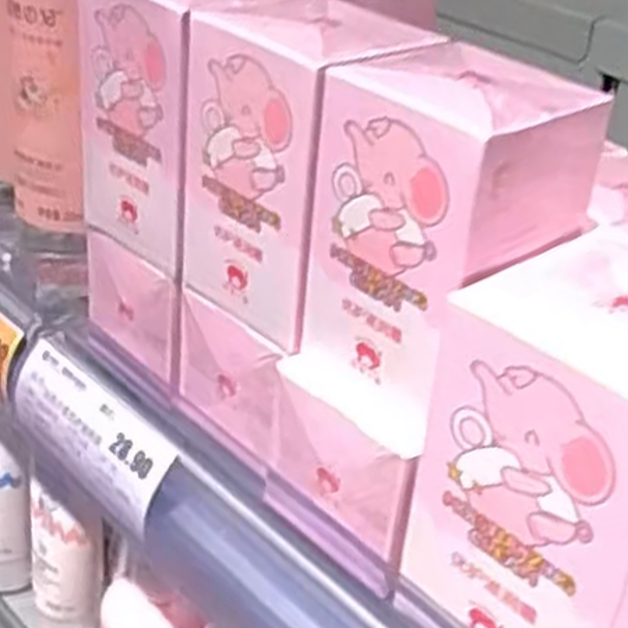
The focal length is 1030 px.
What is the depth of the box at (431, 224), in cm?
27.9
